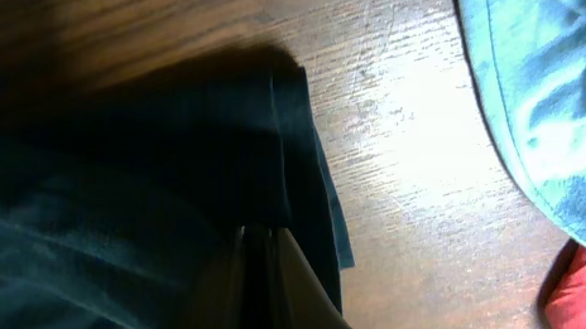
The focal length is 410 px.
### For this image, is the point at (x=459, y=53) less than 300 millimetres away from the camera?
Yes.

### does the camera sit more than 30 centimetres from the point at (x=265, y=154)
No.

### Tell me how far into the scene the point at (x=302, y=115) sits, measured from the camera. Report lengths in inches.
The depth is 6.3 inches.

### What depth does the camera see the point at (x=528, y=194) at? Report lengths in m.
I'd say 0.211 metres.

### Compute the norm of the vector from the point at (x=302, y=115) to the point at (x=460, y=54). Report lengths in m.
Straight line: 0.067 metres.

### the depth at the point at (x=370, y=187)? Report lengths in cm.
The depth is 19.9 centimetres.

